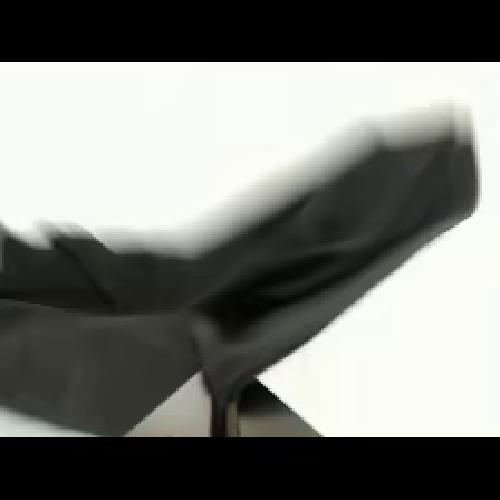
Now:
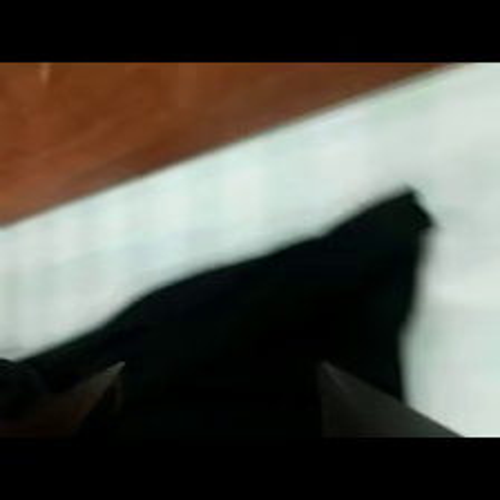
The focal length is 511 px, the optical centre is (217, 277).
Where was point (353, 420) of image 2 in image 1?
on the gripper
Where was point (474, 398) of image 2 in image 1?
out of view
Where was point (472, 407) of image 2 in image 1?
out of view
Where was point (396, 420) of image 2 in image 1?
on the gripper
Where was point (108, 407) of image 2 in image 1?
on the gripper
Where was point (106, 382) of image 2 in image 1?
on the gripper
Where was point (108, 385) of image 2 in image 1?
on the gripper
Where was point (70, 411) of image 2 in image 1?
on the gripper
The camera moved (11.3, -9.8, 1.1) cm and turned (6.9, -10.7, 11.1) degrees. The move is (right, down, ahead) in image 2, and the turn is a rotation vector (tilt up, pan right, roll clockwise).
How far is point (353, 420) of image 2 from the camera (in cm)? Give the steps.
Match in image 1: it moves with the camera, so can't triangulate
Estimated depth: about 16.0 cm
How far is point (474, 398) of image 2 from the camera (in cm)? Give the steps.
Match in image 1: out of view, so can't triangulate
Estimated depth: about 28.4 cm
